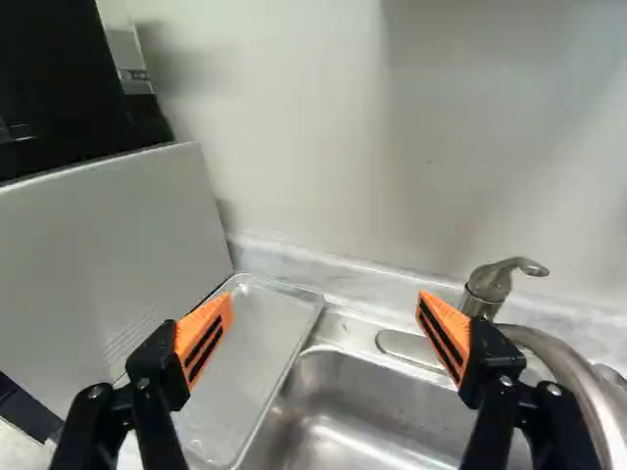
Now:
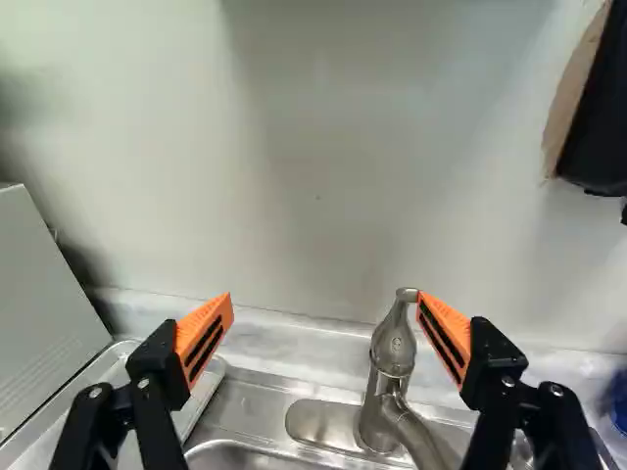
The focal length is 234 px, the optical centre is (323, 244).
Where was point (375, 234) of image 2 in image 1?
[474, 196]
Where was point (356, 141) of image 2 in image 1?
[474, 114]
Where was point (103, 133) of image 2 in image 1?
[257, 105]
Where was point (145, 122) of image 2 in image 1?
[294, 97]
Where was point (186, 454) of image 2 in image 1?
[301, 354]
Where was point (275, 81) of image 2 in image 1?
[414, 63]
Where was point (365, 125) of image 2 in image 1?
[486, 101]
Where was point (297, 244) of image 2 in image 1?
[400, 202]
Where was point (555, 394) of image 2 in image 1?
on the gripper
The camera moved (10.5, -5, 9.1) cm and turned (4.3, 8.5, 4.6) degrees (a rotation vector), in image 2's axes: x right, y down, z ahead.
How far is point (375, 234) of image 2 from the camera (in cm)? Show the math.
Match in image 1: (474, 196)
Lens distortion: small
With the camera's turn undone = (474, 196) rotated by (-4.3, -8.5, -4.6) degrees = (424, 207)
Disparity in x = 424 - 375 = 49 px
Pixels from centre = 424 - 323 = 101 px
Depth = (focal length * move right - pixels from centre * move ahead) / disparity = (234 * 10.5 - 101 * 9.1) / 49 = (2457 - 919.1) / 49 = 1537.9 / 49 = 31.4 cm
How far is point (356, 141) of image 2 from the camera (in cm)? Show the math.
Match in image 1: (474, 114)
Lens distortion: small
With the camera's turn undone = (474, 114) rotated by (-4.3, -8.5, -4.6) degrees = (416, 136)
Disparity in x = 416 - 356 = 60 px
Pixels from centre = 416 - 323 = 93 px
Depth = (focal length * move right - pixels from centre * move ahead) / disparity = (234 * 10.5 - 93 * 9.1) / 60 = (2457 - 846.3) / 60 = 1610.7 / 60 = 26.8 cm
